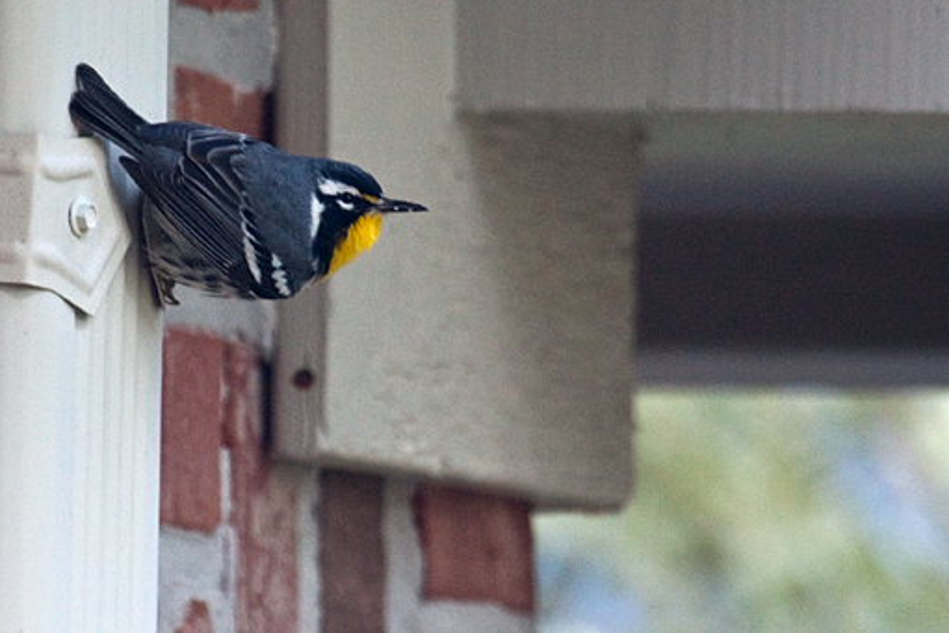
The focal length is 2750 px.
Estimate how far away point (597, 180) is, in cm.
87.2
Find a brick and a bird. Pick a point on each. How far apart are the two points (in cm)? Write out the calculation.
Brick: pixel (192, 429), depth ≈ 77.5 cm
Bird: pixel (233, 201), depth ≈ 78.4 cm
Difference across the image ≈ 6.5 cm
Depth difference = 78.4 - 77.5 = 0.9 cm
Distance = √(difference across the image² + depth difference²) = √(6.5² + 0.9²) = 6.6 cm
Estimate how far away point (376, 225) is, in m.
0.819
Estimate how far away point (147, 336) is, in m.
0.706
